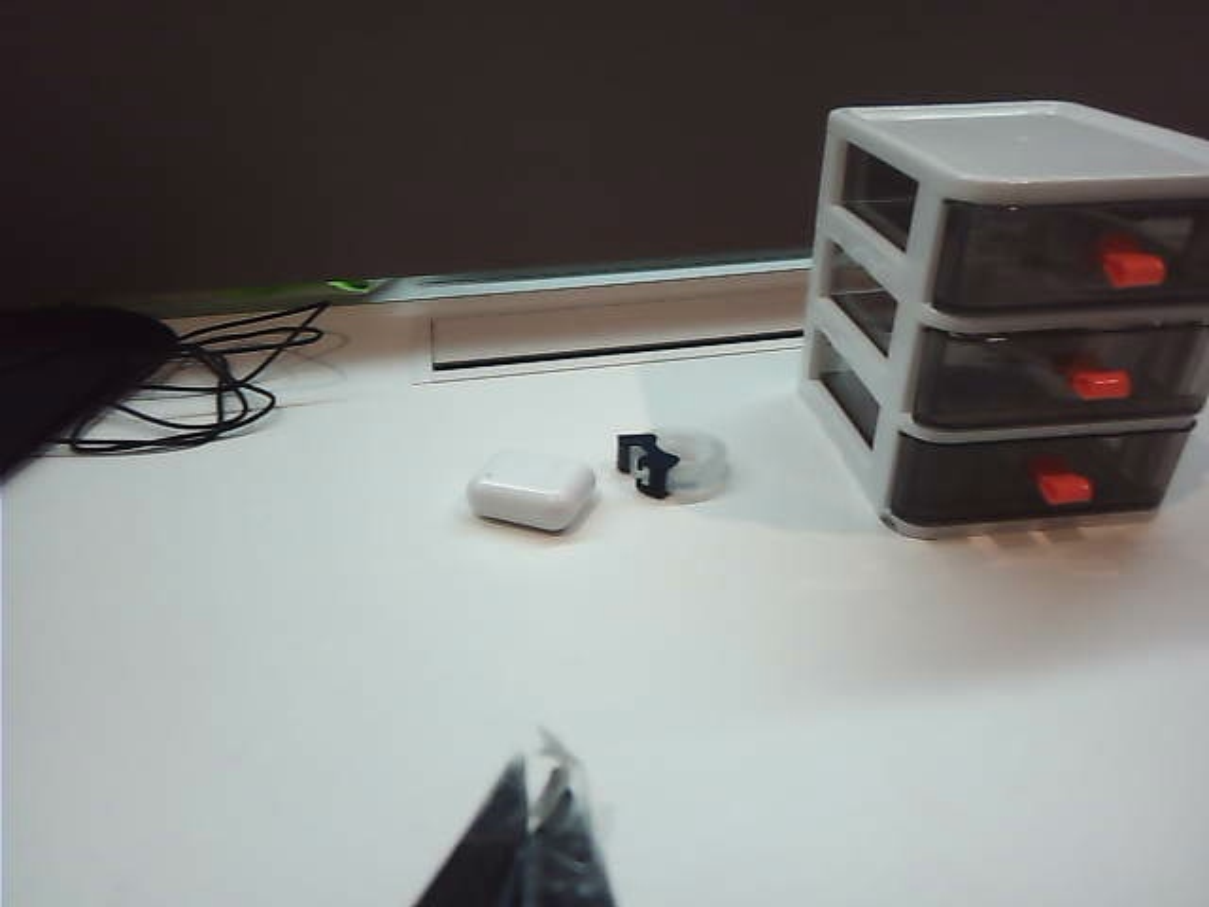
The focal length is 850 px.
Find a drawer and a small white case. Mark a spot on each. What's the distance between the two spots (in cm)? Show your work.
Drawer: pixel (1039, 376), depth ≈ 35.7 cm
Small white case: pixel (522, 486), depth ≈ 39.2 cm
Difference in the image plane ≈ 22.3 cm
Depth difference = 39.2 - 35.7 = 3.5 cm
Total distance = sqrt(difference in the image plane^2 + depth difference^2) = sqrt(22.3^2 + 3.5^2) = 22.6 cm
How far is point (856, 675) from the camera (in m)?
0.318
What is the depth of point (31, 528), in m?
0.405
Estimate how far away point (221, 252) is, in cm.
62.6
